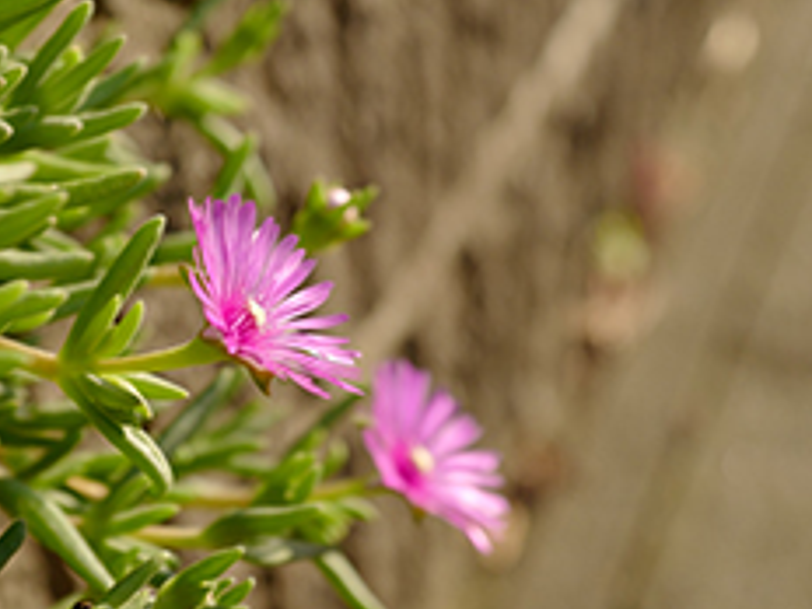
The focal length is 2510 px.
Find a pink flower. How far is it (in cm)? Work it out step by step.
Location: (264, 299)
Opposite edges: (194, 204), (355, 393)
Size in pixels = sqrt((355 - 194)**2 + (393 - 204)**2) = 248 px
Real size ~ 4.5 cm
Depth = focal length * real size / size in pixels = 2510 * 4.5 / 248 = 45.5 cm
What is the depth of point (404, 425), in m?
0.534
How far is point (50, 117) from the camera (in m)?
0.479
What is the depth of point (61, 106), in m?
0.480
